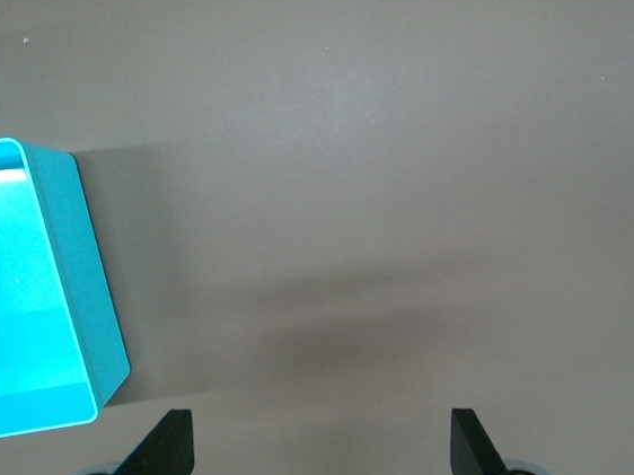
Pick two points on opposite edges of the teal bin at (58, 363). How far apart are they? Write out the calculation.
True size ≈ 31.7 cm
Opposite edges: (58, 151), (58, 427)
Size in pixels = 427 - 151 = 276 px
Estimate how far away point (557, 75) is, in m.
0.532
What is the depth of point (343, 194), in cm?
55.4
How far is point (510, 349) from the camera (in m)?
0.598
